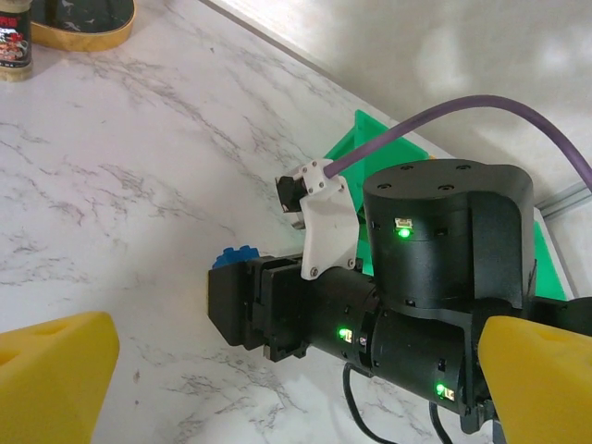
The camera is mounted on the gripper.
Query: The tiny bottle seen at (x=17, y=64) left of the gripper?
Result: Yes
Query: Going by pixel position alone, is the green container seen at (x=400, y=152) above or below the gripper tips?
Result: In the image, the green container seen at (x=400, y=152) is above the gripper tips.
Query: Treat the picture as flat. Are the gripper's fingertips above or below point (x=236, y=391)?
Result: In the picture, the gripper's fingertips are above point (x=236, y=391).
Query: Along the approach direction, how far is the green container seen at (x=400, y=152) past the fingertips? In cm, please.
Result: Something like 38.4cm.
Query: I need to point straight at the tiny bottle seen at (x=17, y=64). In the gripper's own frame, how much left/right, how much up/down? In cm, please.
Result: Go 23.5cm left and 3.9cm up.
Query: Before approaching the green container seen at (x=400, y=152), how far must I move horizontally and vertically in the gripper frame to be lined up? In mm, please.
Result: It's 128mm right and 81mm down.
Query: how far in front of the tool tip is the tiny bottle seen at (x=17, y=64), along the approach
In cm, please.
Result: 24.9cm forward.
